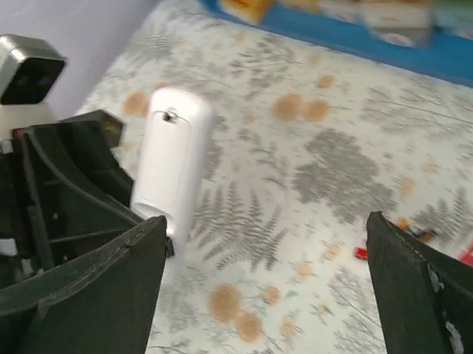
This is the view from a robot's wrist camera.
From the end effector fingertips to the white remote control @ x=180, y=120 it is 0.131 m.
